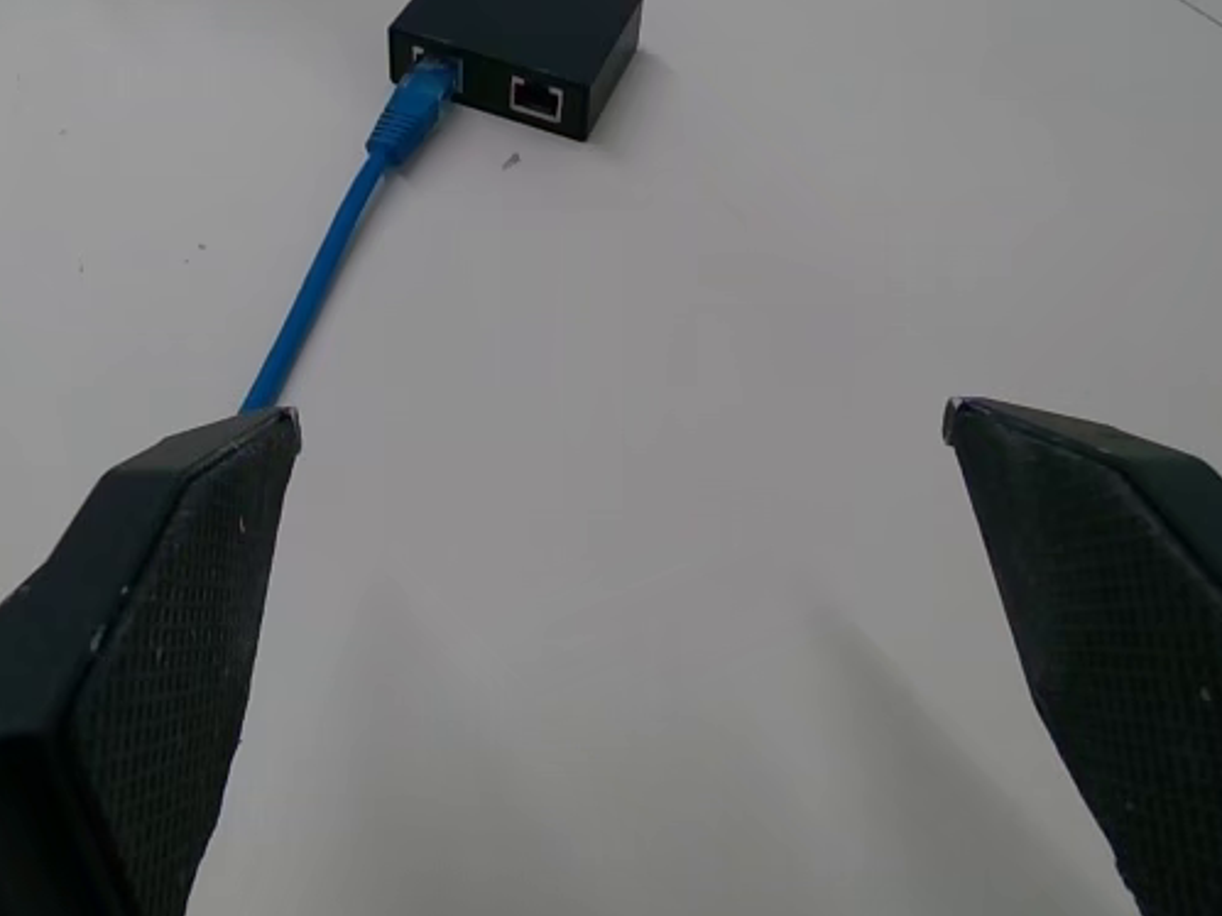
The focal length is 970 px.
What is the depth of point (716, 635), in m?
0.156
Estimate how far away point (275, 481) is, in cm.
9.8
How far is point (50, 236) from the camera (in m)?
0.214
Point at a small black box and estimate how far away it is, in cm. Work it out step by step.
Pixel: (537, 40)
Edge pixels: (406, 7), (623, 69)
Span in pixels = √((623 − 406)² + (69 − 7)²) = 226 px
Actual span ≈ 5.7 cm
Distance from the camera = focal length × actual span ÷ span in pixels = 970 × 5.7 ÷ 226 = 24.5 cm
